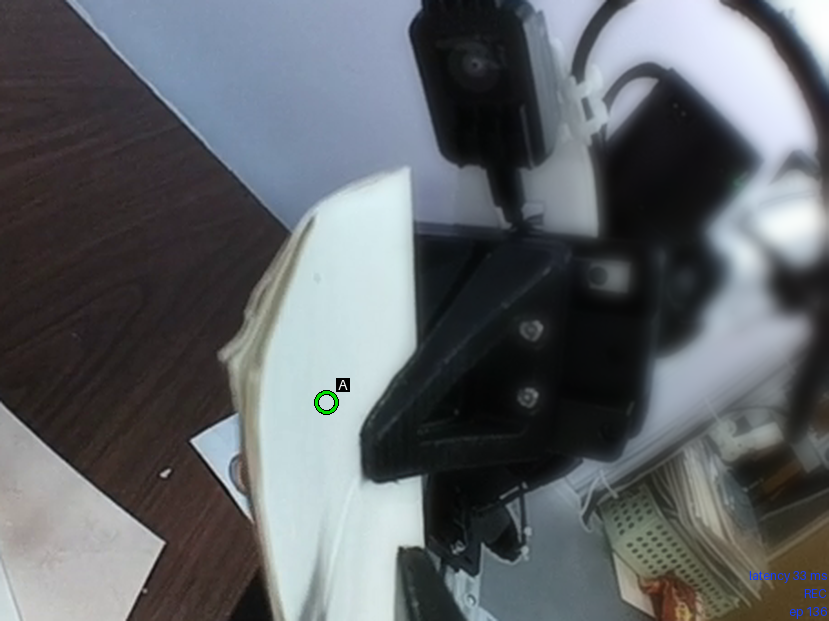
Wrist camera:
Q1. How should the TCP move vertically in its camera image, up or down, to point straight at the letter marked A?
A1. up

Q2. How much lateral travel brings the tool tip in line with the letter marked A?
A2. 0.4 cm to the left

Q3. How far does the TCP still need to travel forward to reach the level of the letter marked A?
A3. around 1.8 cm

